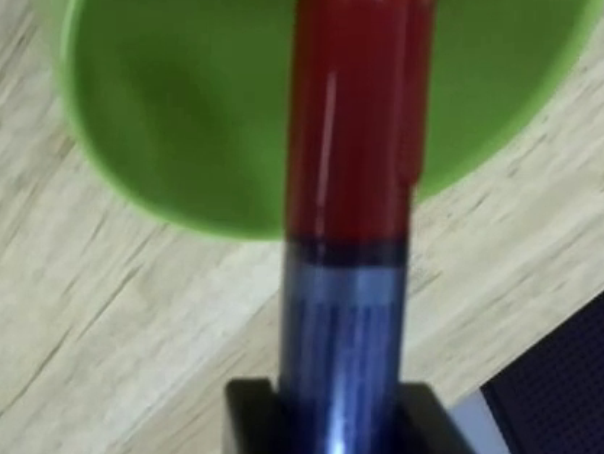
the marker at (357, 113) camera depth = 15.1 cm
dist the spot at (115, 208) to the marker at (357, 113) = 17.3 cm
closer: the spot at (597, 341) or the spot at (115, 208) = the spot at (115, 208)
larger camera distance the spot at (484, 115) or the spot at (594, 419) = the spot at (594, 419)
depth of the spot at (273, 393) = 16.0 cm
